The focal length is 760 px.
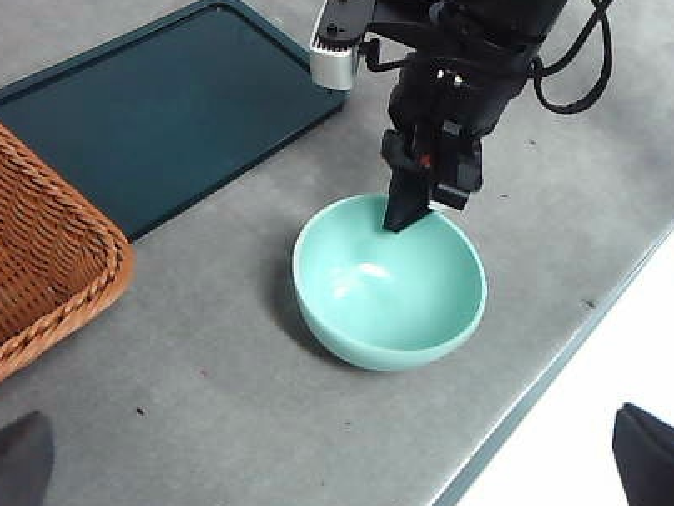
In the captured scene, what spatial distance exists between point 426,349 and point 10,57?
398 mm

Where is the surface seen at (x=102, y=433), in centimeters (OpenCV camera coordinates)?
(-13.1, 10.1, 42.6)

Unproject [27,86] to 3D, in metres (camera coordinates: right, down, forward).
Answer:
(-0.231, -0.125, 0.567)

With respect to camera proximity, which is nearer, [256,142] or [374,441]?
[374,441]

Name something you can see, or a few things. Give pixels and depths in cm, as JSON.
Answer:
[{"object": "mint-green bowl", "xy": [391, 283], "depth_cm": 50.7}, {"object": "plate", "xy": [159, 102], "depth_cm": 58.5}, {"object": "wicker basket", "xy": [42, 229], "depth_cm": 45.3}]

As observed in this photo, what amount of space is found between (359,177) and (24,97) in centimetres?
25.7

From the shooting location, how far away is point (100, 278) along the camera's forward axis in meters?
0.410

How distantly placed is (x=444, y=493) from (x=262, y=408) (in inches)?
4.66

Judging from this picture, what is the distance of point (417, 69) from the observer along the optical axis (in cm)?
43.3

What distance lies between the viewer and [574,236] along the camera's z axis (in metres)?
0.589

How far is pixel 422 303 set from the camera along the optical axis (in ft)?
1.645

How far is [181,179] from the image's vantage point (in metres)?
0.544

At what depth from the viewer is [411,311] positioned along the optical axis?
1.634 ft

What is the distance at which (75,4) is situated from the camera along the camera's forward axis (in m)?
0.642

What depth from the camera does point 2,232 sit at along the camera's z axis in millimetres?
477

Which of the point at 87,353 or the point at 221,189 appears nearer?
the point at 87,353

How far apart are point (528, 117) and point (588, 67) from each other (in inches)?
4.36

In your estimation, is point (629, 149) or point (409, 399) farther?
point (629, 149)
